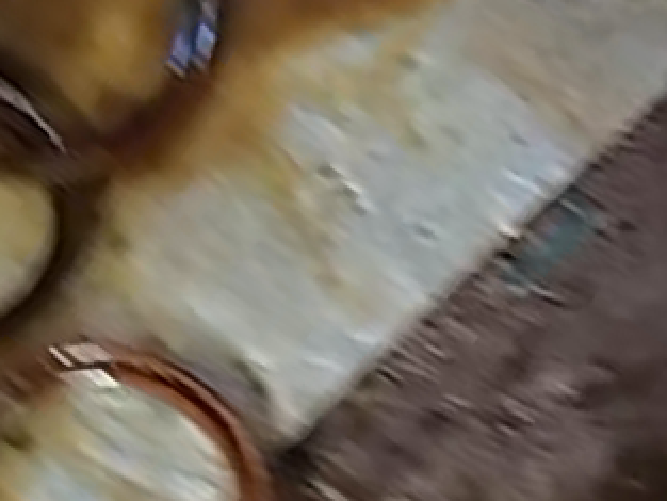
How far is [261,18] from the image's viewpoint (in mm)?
639

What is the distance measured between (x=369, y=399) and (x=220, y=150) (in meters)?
0.14

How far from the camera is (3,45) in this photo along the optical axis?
0.63 meters

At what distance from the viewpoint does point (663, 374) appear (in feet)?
1.88

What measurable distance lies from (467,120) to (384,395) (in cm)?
14.7

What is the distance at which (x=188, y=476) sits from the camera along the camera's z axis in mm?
542

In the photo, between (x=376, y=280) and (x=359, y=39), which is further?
(x=359, y=39)

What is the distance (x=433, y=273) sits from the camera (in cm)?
57.8

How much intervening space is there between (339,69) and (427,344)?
0.15 meters

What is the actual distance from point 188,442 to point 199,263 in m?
0.10

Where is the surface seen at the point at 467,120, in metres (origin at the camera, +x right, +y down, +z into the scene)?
(0.065, -0.063, 0.625)

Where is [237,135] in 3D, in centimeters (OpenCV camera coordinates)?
(-4.7, -5.6, 61.8)

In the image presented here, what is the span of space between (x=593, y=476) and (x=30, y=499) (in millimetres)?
251

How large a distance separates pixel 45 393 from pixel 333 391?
132mm

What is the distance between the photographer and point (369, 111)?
626 mm

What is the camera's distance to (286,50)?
636mm

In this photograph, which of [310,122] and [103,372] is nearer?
[103,372]

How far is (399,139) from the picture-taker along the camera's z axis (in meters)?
0.62

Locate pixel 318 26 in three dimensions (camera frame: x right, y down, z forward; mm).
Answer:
(-8, -112, 642)

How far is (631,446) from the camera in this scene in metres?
0.56

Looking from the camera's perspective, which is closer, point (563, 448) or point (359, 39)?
point (563, 448)
